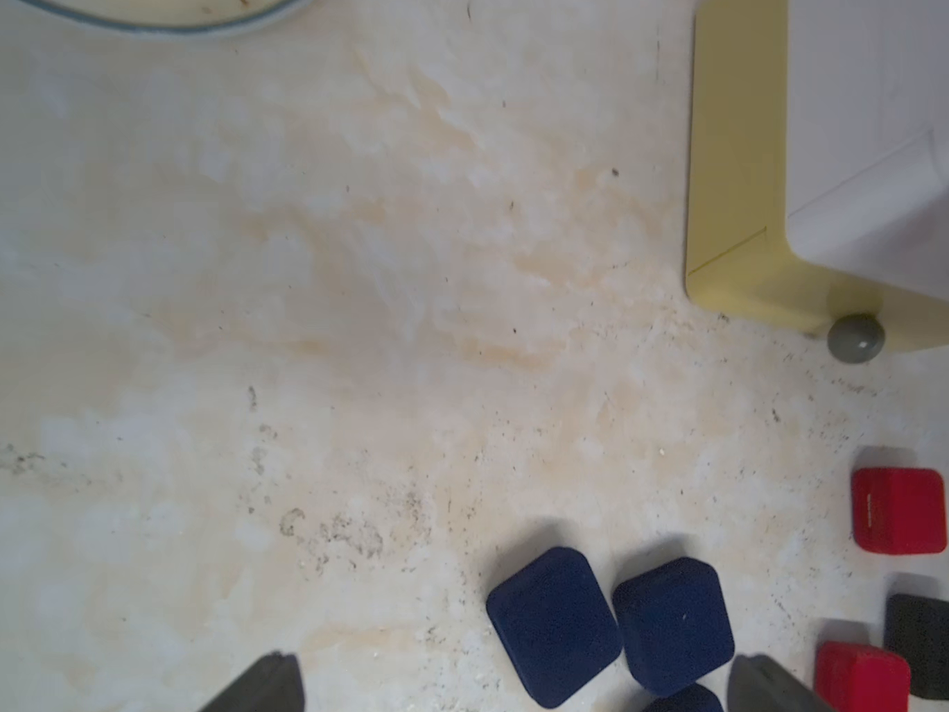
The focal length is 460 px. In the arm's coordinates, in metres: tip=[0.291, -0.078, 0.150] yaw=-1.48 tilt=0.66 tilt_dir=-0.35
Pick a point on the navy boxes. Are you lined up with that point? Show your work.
Navy boxes: at (552, 624)
Where the gripper would land if it went straight down: (409, 550)
Error right in the image ≈ 0.065 m
Error up in the image ≈ -0.033 m
Image right, in the arm's axes = (cos(yaw), sin(yaw)) = (cos(-1.48), sin(-1.48)) = (0.091, -0.996)
Image up, in the arm's axes = (-sin(yaw), cos(yaw)) = (0.996, 0.091)
Move = error right × image right + error up × image up = 0.065 × (0.091, -0.996) + (-0.033) × (0.996, 0.091) = (-0.027, -0.068) m
Goal = tip + move = (0.291, -0.078) + (-0.027, -0.068) = (0.264, -0.146) m
Distance to move = √((-0.027)² + (-0.068)²) = 0.073 m
Lined up (within 0.02 m)? 0.073 ≥ 0.02, so no
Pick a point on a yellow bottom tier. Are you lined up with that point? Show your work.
Yellow bottom tier: at (735, 180)
Where the gripper would land if it went straight down: (409, 550)
Error right in the image ≈ 0.166 m
Error up in the image ≈ 0.184 m
Image right, in the arm's axes = (cos(yaw), sin(yaw)) = (cos(-1.48), sin(-1.48)) = (0.091, -0.996)
Image up, in the arm's axes = (-sin(yaw), cos(yaw)) = (0.996, 0.091)
Move = error right × image right + error up × image up = 0.166 × (0.091, -0.996) + 0.184 × (0.996, 0.091) = (0.198, -0.149) m
Goal = tip + move = (0.291, -0.078) + (0.198, -0.149) = (0.489, -0.227) m
Distance to move = √(0.198² + (-0.149)²) = 0.248 m
Lined up (within 0.02 m)? 0.248 ≥ 0.02, so no
